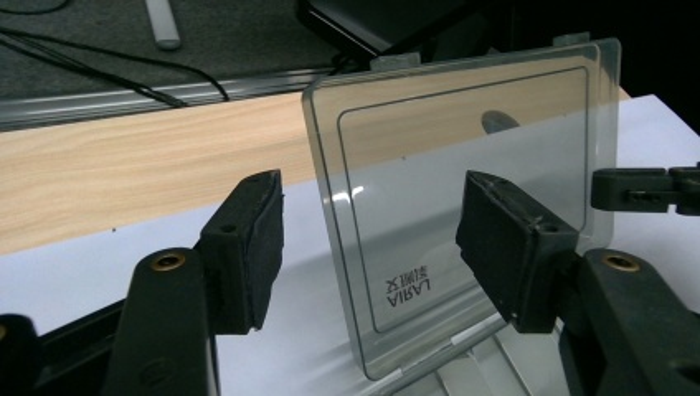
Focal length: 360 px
Please tell me the depth of the lid seen at (410,208) as seen from the camera. Measure in cm.
16.2
I'd like the distance from the camera to the wooden tabletop seen at (122,174). Measure in cm.
23.7
How far off is pixel (610,84) from whoever took this picture (cm)?
21.5
i need the depth for pixel (468,106)
Measure in cm.
16.7
Does the camera see pixel (187,81) from a shorter distance than pixel (251,367)?
no
How far is pixel (600,103) from where the picture was taken (cm)?
21.4
Is the distance from the camera to pixel (52,43) smaller than the distance from the camera to pixel (236,353)?
no
